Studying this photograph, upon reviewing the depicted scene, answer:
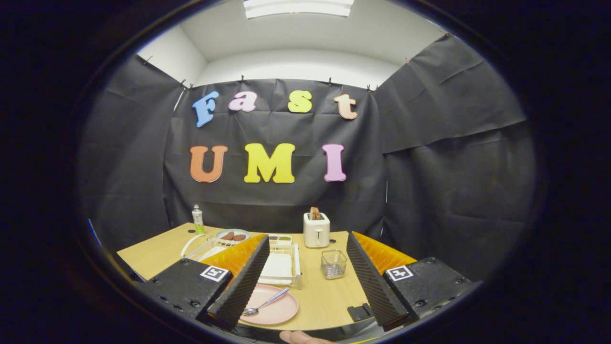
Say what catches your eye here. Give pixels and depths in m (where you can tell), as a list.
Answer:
- white wire dish rack (281, 267)
- white toaster (316, 229): 0.697 m
- small bottle (197, 220): 0.641 m
- metal spoon (266, 303)
- wooden table (329, 296)
- small wire basket (333, 263)

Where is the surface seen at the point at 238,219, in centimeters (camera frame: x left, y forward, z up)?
(49.3, 95.0, -34.3)

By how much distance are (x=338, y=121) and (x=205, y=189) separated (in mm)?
1178

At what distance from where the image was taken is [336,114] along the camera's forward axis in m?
1.142

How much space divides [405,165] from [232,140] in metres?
1.227

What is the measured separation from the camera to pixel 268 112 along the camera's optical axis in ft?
3.436

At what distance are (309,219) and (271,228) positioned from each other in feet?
1.141

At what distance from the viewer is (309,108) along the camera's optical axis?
1.107 metres

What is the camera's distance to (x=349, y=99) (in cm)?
117.0

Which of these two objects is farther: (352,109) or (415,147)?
(352,109)

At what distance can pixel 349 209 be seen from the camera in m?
1.093

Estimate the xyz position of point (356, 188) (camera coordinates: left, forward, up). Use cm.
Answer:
(-34.8, 111.7, -10.4)

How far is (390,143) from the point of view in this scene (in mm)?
1046

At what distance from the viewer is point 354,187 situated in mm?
1113

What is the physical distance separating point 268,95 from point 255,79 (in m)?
0.270

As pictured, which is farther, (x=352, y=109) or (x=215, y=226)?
(x=352, y=109)

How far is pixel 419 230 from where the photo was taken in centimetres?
69.2

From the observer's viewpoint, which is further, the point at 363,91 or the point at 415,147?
the point at 363,91
